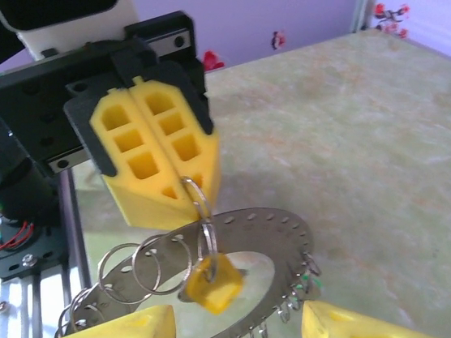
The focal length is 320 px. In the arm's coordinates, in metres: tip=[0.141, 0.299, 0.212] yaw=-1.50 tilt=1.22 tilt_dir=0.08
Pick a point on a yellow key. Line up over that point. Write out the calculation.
Yellow key: at (213, 285)
Where the gripper would land: below the image
Gap right in the image ≈ -0.010 m
Gap up in the image ≈ 0.026 m
Image right, in the arm's axes = (cos(yaw), sin(yaw)) = (cos(-1.50), sin(-1.50)) = (0.071, -0.997)
Image up, in the arm's axes = (-sin(yaw), cos(yaw)) = (0.997, 0.071)
Move = gap right × image right + gap up × image up = -0.010 × (0.071, -0.997) + 0.026 × (0.997, 0.071) = (0.025, 0.012) m
Goal = tip + move = (0.141, 0.299) + (0.025, 0.012) = (0.166, 0.311) m
Distance to move = √(0.025² + 0.012²) = 0.028 m
Lined up before moving (within 0.02 m)? 0.028 ≥ 0.02, so no
